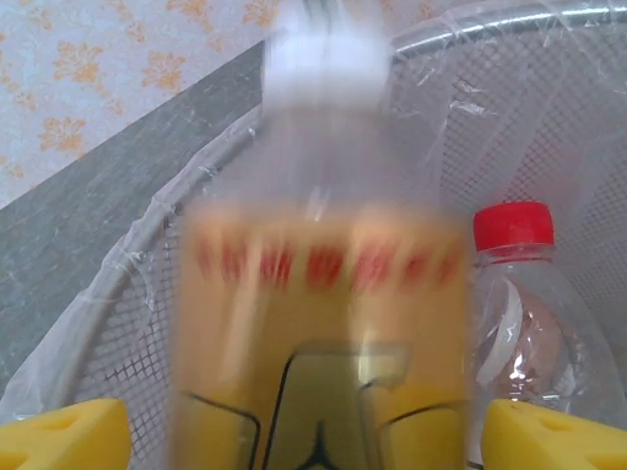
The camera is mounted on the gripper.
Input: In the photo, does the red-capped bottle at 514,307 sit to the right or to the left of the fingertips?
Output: right
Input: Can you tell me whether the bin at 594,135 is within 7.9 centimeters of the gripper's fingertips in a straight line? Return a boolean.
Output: false
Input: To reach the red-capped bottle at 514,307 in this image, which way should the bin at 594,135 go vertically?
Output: down
